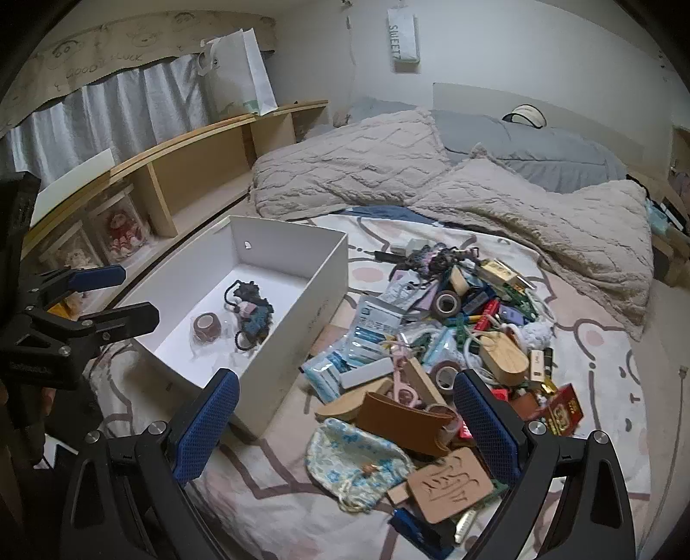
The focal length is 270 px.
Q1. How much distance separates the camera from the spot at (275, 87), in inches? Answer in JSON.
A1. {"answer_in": 44.5}

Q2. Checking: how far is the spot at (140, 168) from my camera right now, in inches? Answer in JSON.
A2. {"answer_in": 19.8}

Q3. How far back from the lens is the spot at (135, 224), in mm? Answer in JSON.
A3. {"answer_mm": 578}

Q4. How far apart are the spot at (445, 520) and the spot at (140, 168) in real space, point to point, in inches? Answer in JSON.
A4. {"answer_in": 34.4}

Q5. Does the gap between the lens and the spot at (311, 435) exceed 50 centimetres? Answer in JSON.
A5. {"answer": false}

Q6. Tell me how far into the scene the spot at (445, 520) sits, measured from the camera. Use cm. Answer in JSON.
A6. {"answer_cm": 15.7}

